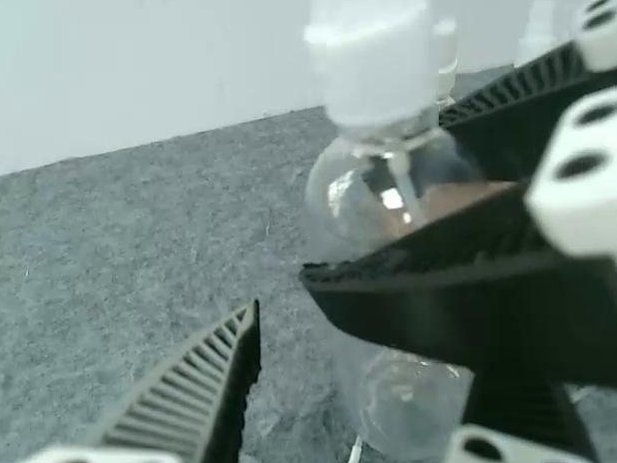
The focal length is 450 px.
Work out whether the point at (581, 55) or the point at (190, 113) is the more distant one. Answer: point at (190, 113)
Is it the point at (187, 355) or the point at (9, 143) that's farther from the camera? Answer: point at (9, 143)
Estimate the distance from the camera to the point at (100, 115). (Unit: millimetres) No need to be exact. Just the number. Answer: 502
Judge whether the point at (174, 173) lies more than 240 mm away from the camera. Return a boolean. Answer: true
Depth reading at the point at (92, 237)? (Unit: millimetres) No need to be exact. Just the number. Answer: 404
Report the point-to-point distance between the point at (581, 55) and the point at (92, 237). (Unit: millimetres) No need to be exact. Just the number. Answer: 398
